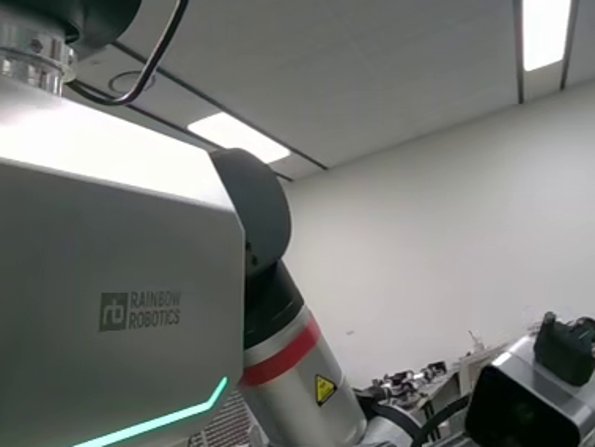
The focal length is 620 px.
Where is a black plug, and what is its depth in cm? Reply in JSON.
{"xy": [575, 354], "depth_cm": 20.6}
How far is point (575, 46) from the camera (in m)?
4.555
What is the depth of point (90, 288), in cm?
24.3
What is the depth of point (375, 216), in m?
5.813
